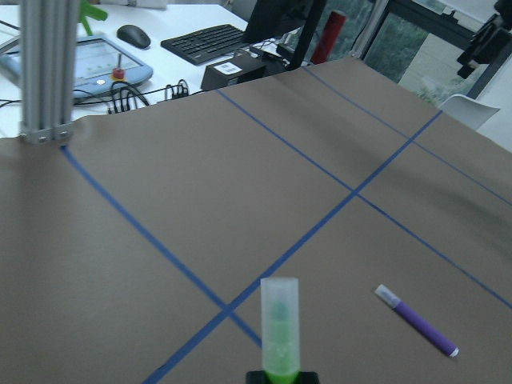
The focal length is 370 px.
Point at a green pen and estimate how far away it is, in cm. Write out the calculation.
Location: (280, 291)
Endpoints: (261, 331), (298, 330)
Size in the image = √((298 - 261)² + (331 - 330)²) = 37 px
Real size ≈ 1.8 cm
Depth = focal length × real size / size in the image = 370 × 1.8 / 37 = 18.0 cm
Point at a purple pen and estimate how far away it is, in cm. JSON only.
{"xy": [446, 347], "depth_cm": 51.5}
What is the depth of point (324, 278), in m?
0.544
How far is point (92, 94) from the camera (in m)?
0.813
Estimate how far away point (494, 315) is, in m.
0.611
